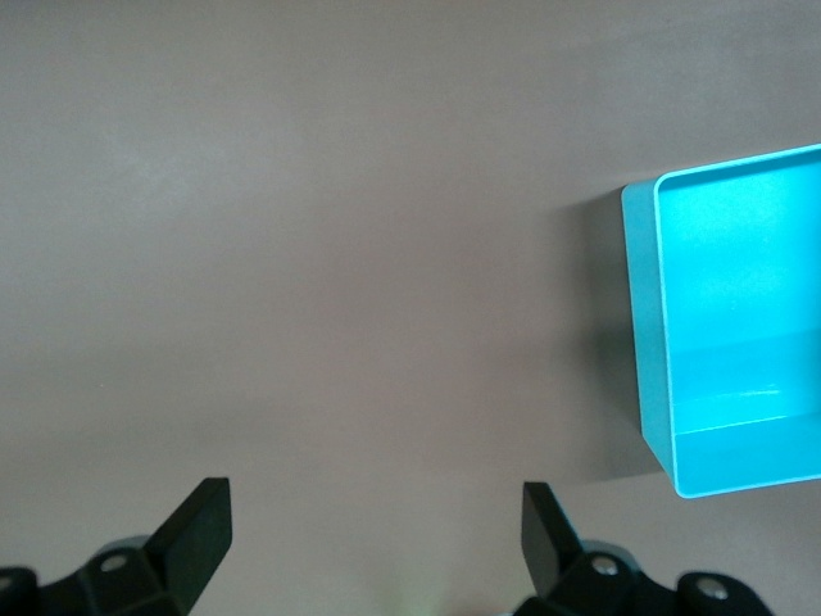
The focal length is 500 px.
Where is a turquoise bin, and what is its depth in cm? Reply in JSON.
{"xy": [722, 236], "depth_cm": 53.0}
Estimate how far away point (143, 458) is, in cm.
60.6
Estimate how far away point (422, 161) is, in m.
0.515
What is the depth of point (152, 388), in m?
0.583
